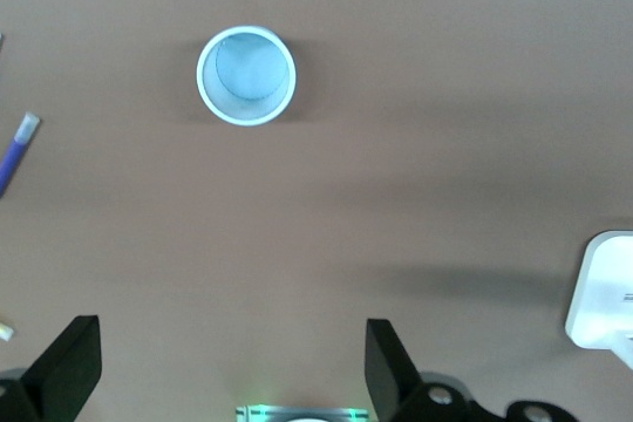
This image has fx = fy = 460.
**From the tips of the fingers, how far forward along the approach axis is the blue cup at (245, 65)? (in m) Digits only.**
0.354

